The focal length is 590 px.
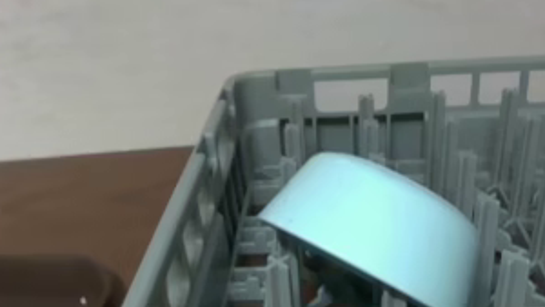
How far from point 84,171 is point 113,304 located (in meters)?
0.23

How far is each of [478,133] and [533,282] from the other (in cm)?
16.3

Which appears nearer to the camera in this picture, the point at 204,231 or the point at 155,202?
the point at 204,231

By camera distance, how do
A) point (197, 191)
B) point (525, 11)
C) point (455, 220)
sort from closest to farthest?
point (455, 220), point (197, 191), point (525, 11)

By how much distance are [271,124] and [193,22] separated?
13.8 cm

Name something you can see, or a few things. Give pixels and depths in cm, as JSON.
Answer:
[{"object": "light blue bowl", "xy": [375, 233], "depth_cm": 25.4}]

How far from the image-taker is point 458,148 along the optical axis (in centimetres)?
49.9

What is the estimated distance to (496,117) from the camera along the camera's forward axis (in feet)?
1.61

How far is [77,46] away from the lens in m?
0.58

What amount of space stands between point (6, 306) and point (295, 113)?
26.6 cm

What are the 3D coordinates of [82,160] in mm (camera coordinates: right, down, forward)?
(-194, 9, 611)

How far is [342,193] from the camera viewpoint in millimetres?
266

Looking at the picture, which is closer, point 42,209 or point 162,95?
point 42,209

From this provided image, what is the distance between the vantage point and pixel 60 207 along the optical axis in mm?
524

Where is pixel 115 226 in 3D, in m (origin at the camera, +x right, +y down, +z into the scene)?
(-0.129, 0.061, 0.487)

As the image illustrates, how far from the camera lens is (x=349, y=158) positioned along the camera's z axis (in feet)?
0.93

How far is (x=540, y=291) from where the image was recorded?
1.159ft

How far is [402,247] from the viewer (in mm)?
254
